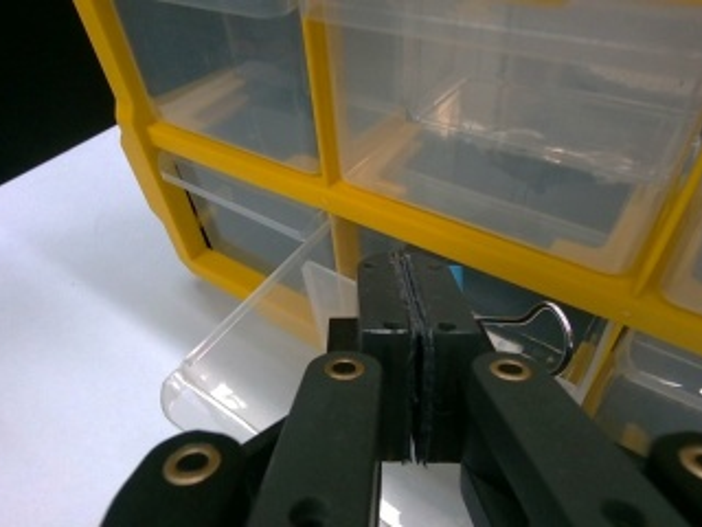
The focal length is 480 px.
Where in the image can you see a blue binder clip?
(455,273)

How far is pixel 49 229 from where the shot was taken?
0.40m

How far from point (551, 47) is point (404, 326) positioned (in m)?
0.09

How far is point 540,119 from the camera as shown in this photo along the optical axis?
0.14m

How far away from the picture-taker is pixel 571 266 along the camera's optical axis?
15.9 centimetres

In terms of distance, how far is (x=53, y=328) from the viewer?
0.32m

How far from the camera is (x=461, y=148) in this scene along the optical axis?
0.519 feet

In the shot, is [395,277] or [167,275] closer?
[395,277]

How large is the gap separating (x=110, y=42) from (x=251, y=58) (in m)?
0.09

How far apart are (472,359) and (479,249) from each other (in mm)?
99

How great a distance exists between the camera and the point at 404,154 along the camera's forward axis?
0.17 metres

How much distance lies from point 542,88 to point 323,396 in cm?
10.7

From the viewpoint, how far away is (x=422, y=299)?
0.09m

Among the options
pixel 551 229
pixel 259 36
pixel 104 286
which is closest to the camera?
pixel 551 229

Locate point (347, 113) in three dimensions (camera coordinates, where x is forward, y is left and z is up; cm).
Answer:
(17.7, 0.1, 5.6)

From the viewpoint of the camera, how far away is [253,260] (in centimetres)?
29.8

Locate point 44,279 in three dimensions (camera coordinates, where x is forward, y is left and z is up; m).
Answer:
(0.354, 0.226, -0.012)
